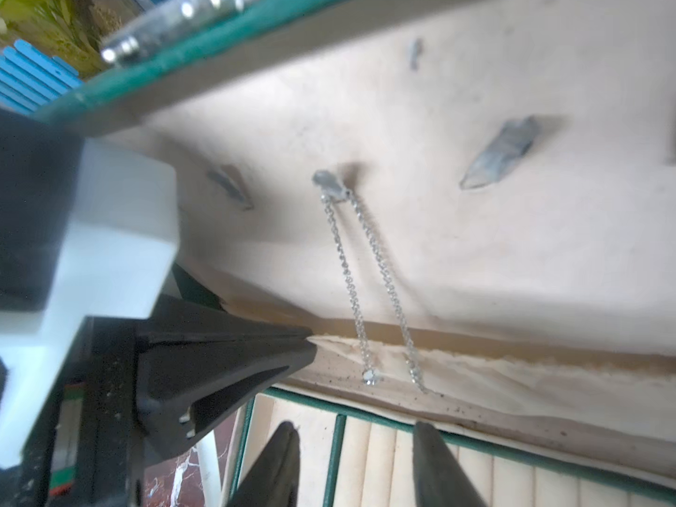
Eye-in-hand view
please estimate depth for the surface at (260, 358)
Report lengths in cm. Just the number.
14.4
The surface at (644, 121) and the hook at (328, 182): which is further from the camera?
hook at (328, 182)
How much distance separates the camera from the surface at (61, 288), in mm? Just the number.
67
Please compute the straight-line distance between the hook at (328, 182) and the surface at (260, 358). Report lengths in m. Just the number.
0.088
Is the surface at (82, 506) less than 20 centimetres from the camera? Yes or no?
Yes.
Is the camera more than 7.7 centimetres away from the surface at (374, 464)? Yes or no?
Yes.
